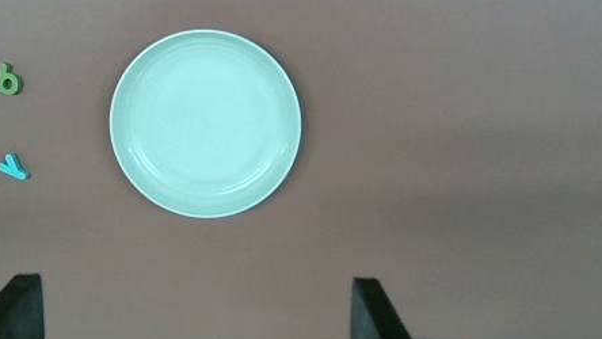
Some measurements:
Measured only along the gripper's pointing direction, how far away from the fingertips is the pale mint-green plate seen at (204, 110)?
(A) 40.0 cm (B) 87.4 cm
A
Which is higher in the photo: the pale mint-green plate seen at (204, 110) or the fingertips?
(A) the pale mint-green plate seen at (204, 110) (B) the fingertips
A
